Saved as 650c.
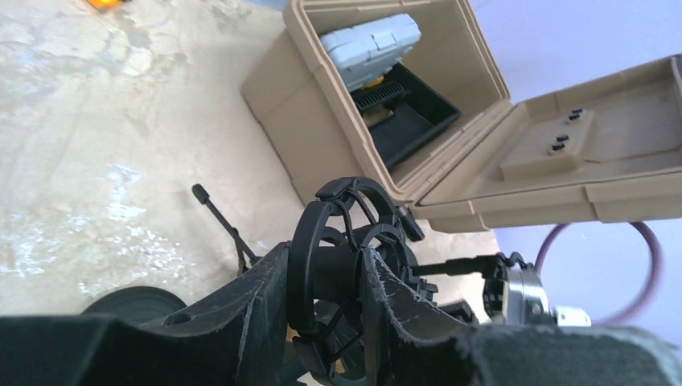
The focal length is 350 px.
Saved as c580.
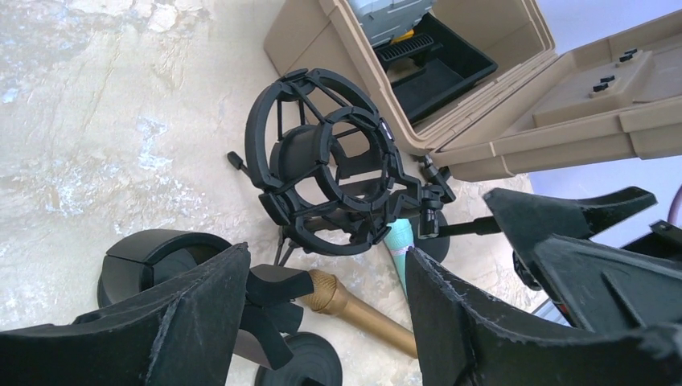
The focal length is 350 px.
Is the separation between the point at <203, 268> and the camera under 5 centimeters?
nope
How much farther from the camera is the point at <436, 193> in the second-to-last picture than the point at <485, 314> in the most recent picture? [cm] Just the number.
29.4
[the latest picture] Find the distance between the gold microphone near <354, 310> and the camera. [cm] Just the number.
42.9
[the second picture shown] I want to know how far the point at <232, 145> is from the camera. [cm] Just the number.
42.0
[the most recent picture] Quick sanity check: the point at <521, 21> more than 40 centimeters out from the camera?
yep
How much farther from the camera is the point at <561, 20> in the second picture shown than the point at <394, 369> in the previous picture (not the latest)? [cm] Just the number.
65.6
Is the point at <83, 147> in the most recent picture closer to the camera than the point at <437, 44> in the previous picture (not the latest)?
yep
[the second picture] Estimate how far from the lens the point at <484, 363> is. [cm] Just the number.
6.6
